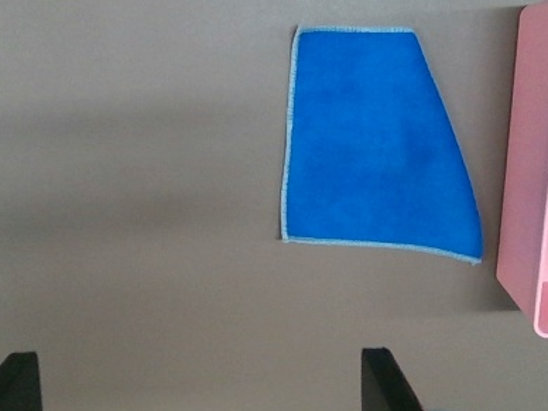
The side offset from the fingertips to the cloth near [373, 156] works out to 15.7 cm right.
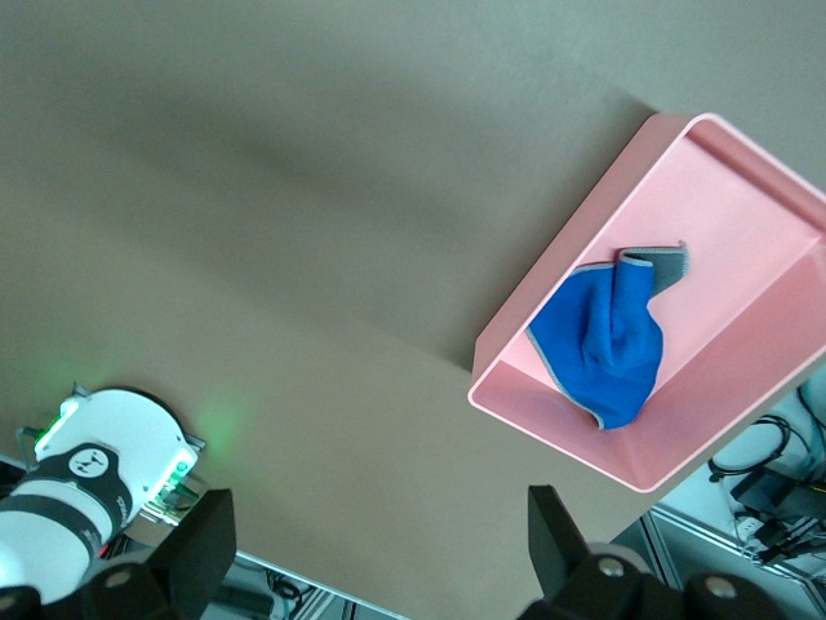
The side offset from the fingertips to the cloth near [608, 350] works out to 21.8 cm right.
